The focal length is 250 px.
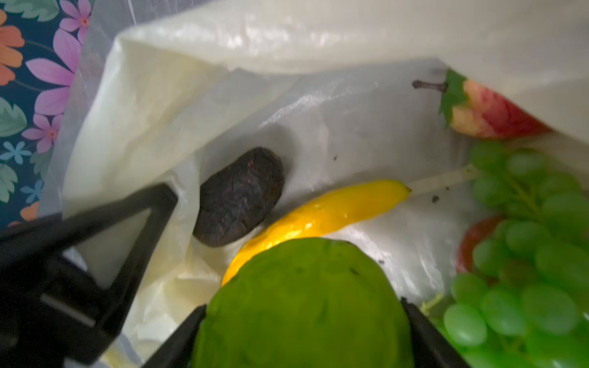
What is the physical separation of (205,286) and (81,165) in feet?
0.378

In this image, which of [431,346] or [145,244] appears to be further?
[145,244]

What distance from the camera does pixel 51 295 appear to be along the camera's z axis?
113 millimetres

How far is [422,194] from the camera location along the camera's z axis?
0.574ft

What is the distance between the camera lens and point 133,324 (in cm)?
18.3

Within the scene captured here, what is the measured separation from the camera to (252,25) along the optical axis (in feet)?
0.201

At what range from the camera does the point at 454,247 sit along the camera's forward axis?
0.166m

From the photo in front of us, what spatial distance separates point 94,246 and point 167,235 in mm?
44

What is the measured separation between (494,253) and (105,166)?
0.204m

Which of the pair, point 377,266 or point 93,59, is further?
point 93,59

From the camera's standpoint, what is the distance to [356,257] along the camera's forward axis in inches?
3.19

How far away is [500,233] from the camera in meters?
0.138

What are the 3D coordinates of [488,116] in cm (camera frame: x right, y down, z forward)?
(10.7, -3.4, 13.1)

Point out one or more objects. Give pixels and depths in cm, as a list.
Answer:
- crinkly cream-yellow plastic bag (276, 34): 6.1 cm
- bumpy lime-green plastic fruit (302, 341): 6.3 cm

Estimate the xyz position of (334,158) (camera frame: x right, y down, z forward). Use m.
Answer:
(0.033, -0.020, 0.201)

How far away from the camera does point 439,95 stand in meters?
0.174

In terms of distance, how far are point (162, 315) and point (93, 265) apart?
0.067m

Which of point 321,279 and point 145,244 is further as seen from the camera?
point 145,244
